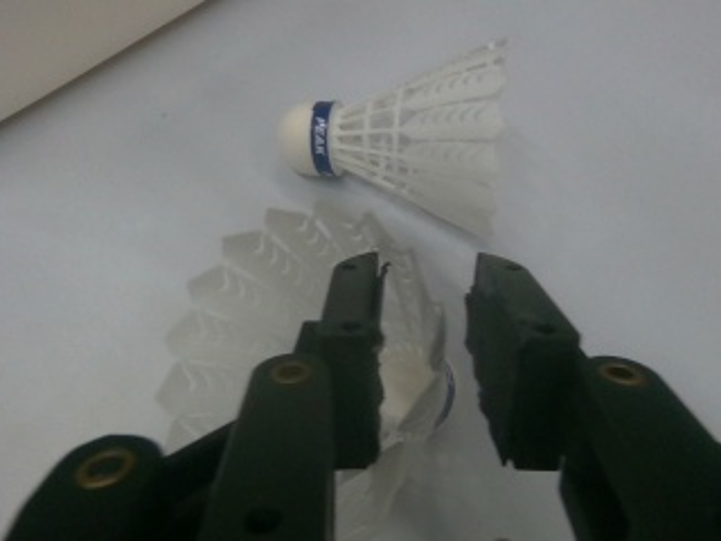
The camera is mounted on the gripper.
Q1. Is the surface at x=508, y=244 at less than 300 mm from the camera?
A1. yes

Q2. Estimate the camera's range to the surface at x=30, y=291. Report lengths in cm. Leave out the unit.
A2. 16.2

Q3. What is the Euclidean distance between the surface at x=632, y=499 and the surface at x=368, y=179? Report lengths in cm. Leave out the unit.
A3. 13.3

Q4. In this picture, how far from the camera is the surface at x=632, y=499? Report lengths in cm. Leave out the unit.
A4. 5.1

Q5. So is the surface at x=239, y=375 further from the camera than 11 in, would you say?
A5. no

